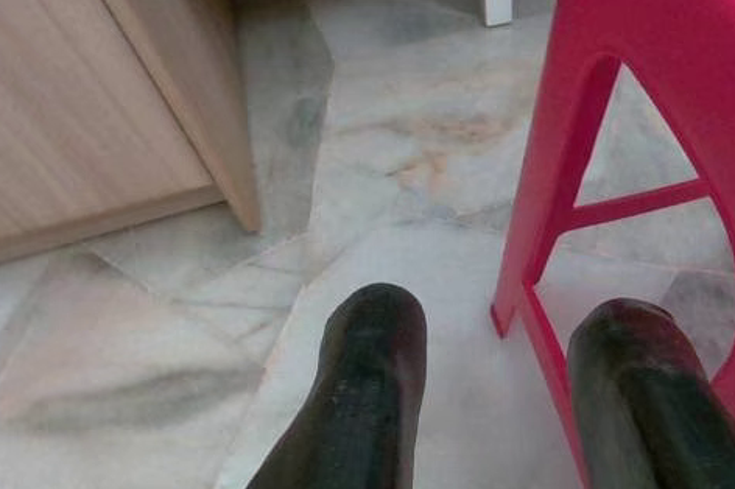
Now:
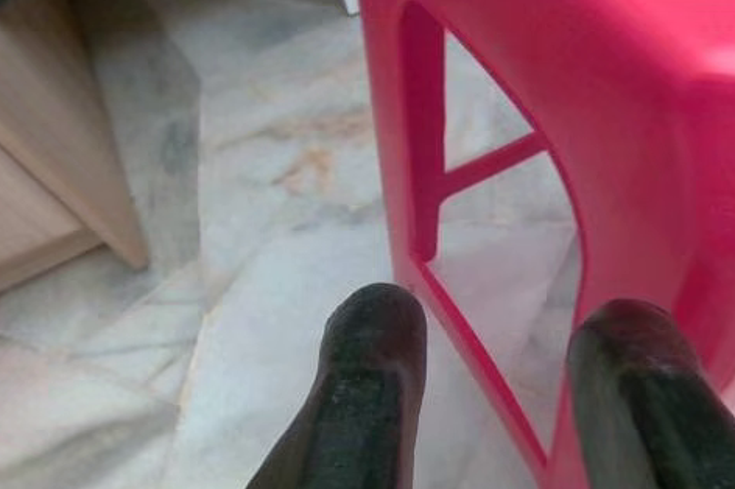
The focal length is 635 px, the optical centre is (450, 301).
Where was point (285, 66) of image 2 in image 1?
[417, 65]
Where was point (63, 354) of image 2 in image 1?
[167, 297]
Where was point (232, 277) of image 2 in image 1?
[334, 256]
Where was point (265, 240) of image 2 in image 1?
[371, 227]
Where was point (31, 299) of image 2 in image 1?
[148, 241]
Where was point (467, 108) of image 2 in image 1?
hidden
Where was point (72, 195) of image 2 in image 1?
[211, 153]
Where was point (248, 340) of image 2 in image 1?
hidden
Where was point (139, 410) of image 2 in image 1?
[227, 363]
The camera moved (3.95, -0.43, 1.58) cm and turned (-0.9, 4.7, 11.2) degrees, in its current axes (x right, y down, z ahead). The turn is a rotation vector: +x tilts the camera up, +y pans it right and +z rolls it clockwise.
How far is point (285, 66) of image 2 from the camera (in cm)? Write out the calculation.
Same point in image 1: (417, 65)
Lens distortion: small
Corrected for the turn = (417, 65) rotated by (0.9, -4.7, -11.2) degrees = (317, 67)
Disparity in x = 317 − 285 = 32 px
Pixels from centre = 317 − 450 = -133 px
Depth = (focal length × move right − pixels from centre × move ahead) / disparity = (635 × 3.95 − (-133) × 1.58) / 32 = (2508.25 − (-210.14)) / 32 = 2718.39 / 32 = 84.9 cm
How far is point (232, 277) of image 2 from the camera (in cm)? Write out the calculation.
Same point in image 1: (334, 256)
Lens distortion: small
Corrected for the turn = (334, 256) rotated by (0.9, -4.7, -11.2) degrees = (272, 274)
Disparity in x = 272 − 232 = 40 px
Pixels from centre = 272 − 450 = -178 px
Depth = (focal length × move right − pixels from centre × move ahead) / disparity = (635 × 3.95 − (-178) × 1.58) / 40 = (2508.25 − (-281.24)) / 40 = 2789.49 / 40 = 69.7 cm
